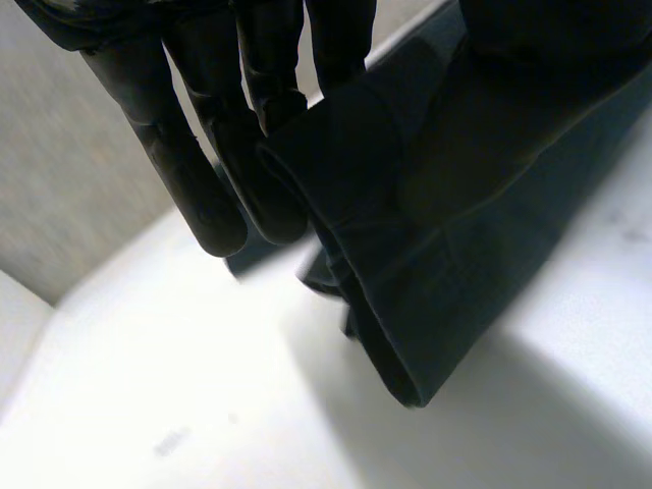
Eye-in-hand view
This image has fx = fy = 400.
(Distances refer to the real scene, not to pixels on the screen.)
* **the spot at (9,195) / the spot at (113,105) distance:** 0.229 m.
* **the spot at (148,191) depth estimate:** 0.736 m.
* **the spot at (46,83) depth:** 0.629 m.
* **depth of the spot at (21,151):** 0.649 m.
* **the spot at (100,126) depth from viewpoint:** 0.675 m.
